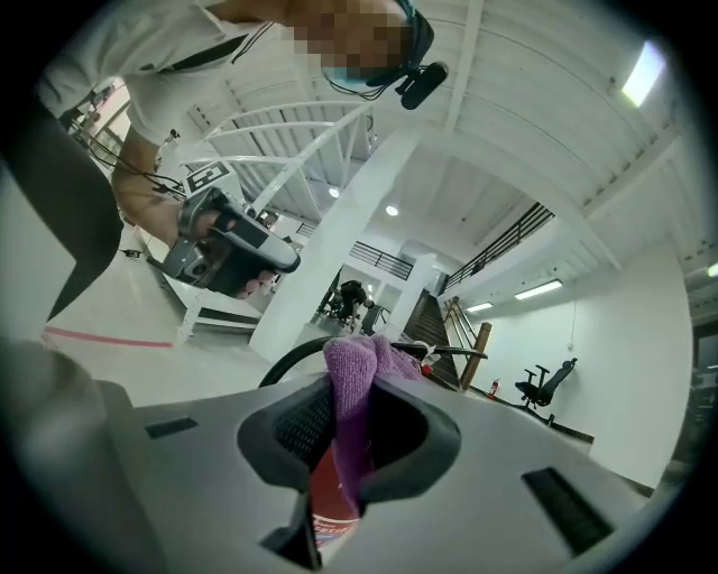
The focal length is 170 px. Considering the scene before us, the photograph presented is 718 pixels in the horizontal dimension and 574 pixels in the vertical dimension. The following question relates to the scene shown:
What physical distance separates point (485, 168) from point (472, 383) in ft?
15.100

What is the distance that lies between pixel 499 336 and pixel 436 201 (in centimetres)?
508.2

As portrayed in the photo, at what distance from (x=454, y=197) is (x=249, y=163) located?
6.453 m

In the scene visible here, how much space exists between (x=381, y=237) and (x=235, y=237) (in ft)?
26.067

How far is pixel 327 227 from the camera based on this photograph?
1.081 meters

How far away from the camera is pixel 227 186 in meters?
0.168

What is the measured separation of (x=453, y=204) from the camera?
5348 mm

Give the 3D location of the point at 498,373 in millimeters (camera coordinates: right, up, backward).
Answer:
(3142, -1861, -2848)

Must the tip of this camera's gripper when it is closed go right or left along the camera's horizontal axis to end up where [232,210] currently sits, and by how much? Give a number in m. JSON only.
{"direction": "left", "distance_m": 0.128}

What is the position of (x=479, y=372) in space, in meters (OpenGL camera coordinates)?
(3.139, -2.117, -3.491)

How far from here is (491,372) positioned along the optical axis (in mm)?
3083

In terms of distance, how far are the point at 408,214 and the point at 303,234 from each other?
5049 millimetres

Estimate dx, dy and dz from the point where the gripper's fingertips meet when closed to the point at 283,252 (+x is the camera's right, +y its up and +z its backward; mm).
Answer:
(-69, 92, -60)

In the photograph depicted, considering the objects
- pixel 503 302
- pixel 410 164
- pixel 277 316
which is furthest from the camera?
pixel 410 164

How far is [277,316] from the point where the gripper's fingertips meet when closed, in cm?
98.1

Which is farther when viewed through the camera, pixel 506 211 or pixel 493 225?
pixel 493 225

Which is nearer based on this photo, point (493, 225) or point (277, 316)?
point (277, 316)

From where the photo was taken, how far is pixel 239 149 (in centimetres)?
125.2

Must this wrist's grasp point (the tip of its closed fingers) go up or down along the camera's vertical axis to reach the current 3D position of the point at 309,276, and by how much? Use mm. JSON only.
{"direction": "up", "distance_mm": 139}

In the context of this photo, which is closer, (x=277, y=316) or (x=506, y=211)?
(x=277, y=316)

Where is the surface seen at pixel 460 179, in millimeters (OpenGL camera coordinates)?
(3322, 3509, -4331)

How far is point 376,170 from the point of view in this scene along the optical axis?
48.25 inches

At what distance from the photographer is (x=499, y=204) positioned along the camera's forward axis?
13.865ft

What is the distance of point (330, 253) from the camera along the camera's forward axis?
3.746 ft

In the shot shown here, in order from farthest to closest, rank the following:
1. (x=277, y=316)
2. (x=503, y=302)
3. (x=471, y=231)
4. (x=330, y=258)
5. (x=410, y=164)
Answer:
(x=471, y=231) → (x=410, y=164) → (x=503, y=302) → (x=330, y=258) → (x=277, y=316)

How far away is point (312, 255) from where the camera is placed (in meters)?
1.047

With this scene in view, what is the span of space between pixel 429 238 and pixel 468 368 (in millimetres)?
5891
